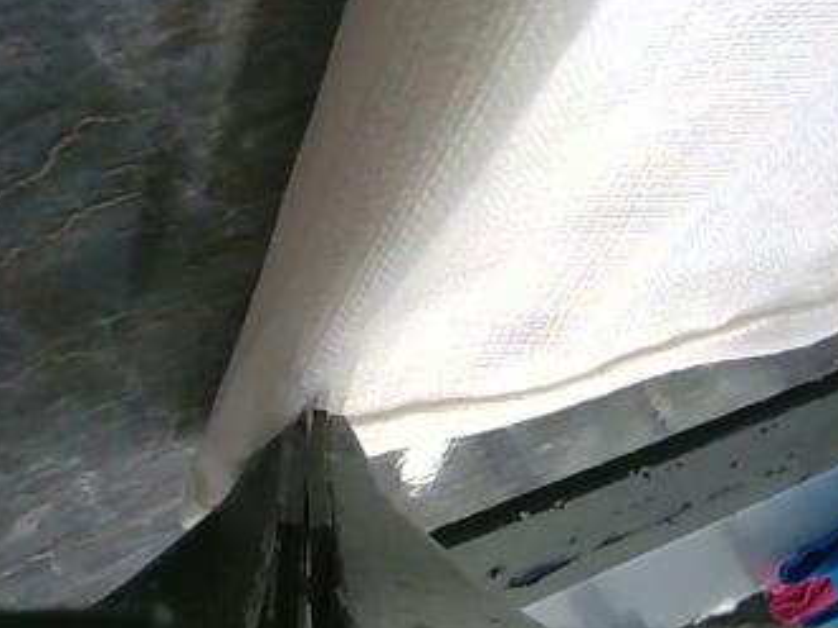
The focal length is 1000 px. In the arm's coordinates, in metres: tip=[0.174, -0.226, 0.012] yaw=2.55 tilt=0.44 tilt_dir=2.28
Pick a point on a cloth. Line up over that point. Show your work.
Cloth: pixel (722, 56)
Where the gripper would land: (288, 400)
Offset right in the image ≈ 0.056 m
Offset up in the image ≈ 0.052 m
Image right, in the arm's axes = (cos(yaw), sin(yaw)) = (cos(2.55), sin(2.55)) = (-0.830, 0.558)
Image up, in the arm's axes = (-sin(yaw), cos(yaw)) = (-0.558, -0.830)
Move = offset right × image right + offset up × image up = 0.056 × (-0.830, 0.558) + 0.052 × (-0.558, -0.830) = (-0.075, -0.012) m
Goal = tip + move = (0.174, -0.226) + (-0.075, -0.012) = (0.099, -0.238) m
Length of the move = √((-0.075)² + (-0.012)²) = 0.076 m
Lined up before moving (within 0.02 m)? 0.076 ≥ 0.02, so no
